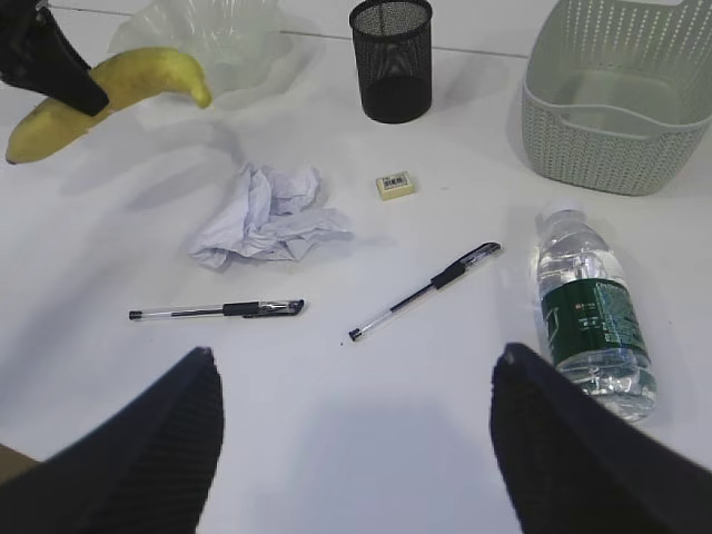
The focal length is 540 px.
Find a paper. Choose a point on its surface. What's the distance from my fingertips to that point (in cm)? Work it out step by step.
Where the fingertips would meet: at (353, 360), depth ≈ 12.1 cm
Paper: at (268, 221), depth ≈ 46.7 cm
Ahead = object depth - fingertip depth = 46.7 - 12.1 = 34.6 cm
Right of the fingertips ≈ -7.6 cm
Down from the fingertips ≈ -4.6 cm
Straight-line distance = √(ahead² + right² + down²) = √(34.6² + (-7.6)² + (-4.6)²) = 35.7 cm
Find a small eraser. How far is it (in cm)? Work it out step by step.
Pixel: (394, 186)
Opposite edges: (379, 190), (412, 181)
Apparent size = √((412 - 379)² + (190 - 181)²) = 34 px
Real size ≈ 3.4 cm
Distance = focal length × real size / apparent size = 540 × 3.4 / 34 = 54.0 cm
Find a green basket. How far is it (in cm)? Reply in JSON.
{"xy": [616, 110], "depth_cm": 42.9}
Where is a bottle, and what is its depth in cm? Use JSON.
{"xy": [596, 345], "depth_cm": 34.5}
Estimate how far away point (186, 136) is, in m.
0.635
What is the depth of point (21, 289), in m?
0.515
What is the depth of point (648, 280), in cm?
43.6
